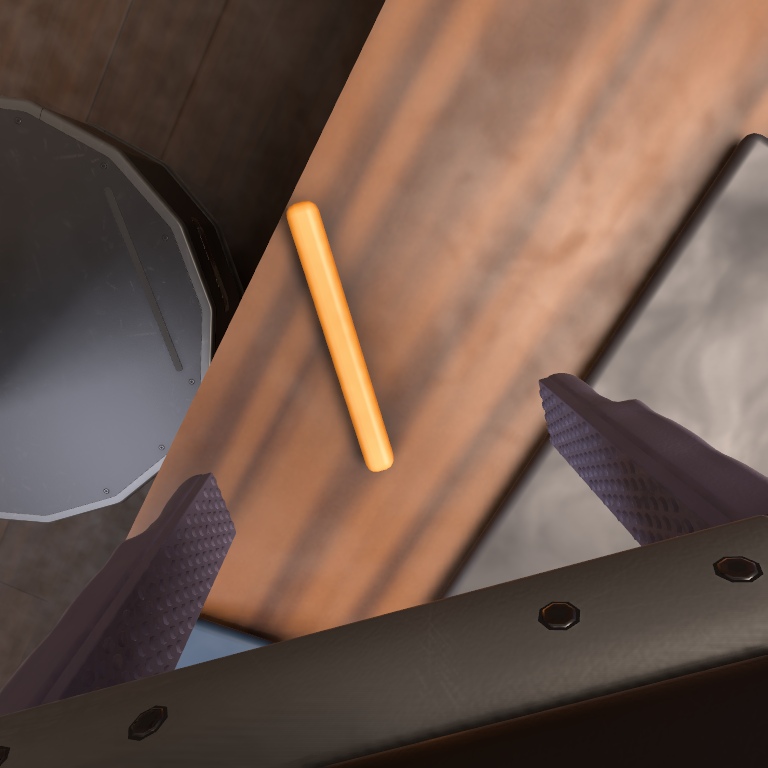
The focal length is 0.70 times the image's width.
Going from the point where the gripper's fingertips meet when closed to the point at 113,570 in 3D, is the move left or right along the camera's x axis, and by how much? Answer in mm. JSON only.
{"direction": "left", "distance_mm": 64}

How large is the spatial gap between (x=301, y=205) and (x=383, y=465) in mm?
124

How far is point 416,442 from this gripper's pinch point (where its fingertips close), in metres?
0.094

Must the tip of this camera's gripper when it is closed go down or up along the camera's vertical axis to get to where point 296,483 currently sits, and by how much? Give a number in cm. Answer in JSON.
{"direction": "down", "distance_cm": 2.6}

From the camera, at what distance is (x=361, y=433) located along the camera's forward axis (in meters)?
0.261

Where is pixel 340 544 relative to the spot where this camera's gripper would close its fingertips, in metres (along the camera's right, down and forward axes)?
(-0.023, 0.060, 0.107)

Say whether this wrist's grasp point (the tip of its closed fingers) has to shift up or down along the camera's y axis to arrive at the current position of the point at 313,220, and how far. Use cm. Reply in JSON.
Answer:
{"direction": "up", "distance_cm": 9.5}

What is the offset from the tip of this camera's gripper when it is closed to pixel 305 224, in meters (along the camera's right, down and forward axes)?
(-0.033, -0.093, 0.051)

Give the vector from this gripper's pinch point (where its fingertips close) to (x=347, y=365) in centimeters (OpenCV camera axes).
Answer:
(-1.6, -3.3, 6.7)

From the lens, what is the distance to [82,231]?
2.343ft

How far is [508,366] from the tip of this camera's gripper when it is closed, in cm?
10.9

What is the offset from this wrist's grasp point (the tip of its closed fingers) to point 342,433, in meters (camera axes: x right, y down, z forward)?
(-0.020, 0.000, 0.091)

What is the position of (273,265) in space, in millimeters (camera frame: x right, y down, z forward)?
(-51, -54, 253)

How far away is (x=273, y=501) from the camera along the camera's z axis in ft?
0.931

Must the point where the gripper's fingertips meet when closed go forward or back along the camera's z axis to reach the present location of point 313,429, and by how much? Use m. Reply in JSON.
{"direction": "forward", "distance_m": 0.090}

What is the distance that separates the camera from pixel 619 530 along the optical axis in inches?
10.97

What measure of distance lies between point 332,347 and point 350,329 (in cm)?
1.2

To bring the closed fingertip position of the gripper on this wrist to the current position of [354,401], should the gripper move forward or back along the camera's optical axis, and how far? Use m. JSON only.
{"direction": "forward", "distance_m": 0.072}

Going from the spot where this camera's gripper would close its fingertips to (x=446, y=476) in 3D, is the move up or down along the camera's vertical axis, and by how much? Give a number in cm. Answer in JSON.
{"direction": "down", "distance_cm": 2.3}
